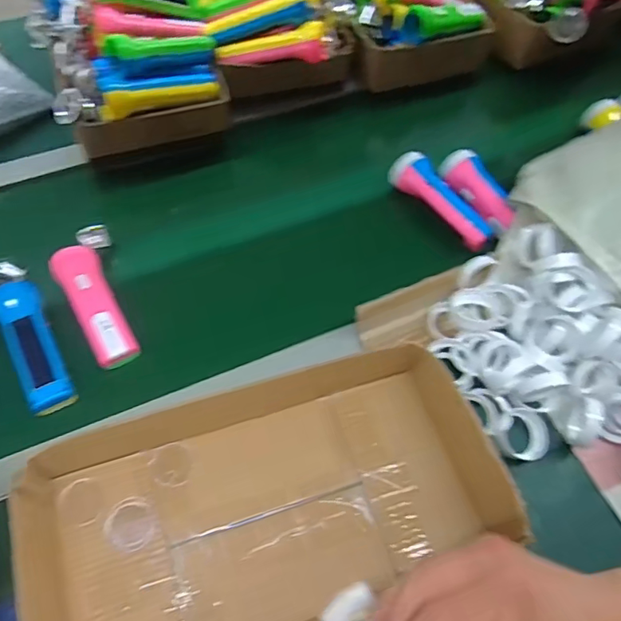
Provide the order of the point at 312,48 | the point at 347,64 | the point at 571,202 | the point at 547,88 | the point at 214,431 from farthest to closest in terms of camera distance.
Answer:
the point at 547,88, the point at 347,64, the point at 312,48, the point at 571,202, the point at 214,431

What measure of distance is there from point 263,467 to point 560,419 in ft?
1.091

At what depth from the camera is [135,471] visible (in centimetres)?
50.9

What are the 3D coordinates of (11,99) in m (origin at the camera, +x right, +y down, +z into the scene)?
(-0.431, -0.303, 0.729)

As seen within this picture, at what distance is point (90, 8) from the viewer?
723 mm

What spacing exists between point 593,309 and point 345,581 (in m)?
0.422

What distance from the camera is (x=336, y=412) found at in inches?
22.24

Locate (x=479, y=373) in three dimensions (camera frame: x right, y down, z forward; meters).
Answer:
(0.181, 0.069, 0.571)

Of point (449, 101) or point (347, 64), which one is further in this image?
point (449, 101)

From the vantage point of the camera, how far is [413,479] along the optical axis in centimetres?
52.2

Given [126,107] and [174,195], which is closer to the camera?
[126,107]

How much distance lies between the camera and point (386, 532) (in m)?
0.498

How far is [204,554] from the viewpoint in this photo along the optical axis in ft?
1.556

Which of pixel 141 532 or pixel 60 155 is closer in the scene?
pixel 141 532

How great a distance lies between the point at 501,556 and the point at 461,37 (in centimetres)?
81.9

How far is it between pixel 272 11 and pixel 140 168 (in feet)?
0.973

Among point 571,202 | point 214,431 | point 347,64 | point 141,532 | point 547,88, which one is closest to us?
point 141,532

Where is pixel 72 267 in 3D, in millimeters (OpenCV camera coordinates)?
(-283, -51, 598)

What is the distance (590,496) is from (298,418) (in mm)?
313

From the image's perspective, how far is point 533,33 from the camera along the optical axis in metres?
0.844

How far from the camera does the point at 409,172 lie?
72.6 centimetres

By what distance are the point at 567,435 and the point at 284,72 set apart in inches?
24.07

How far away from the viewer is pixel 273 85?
78.0cm
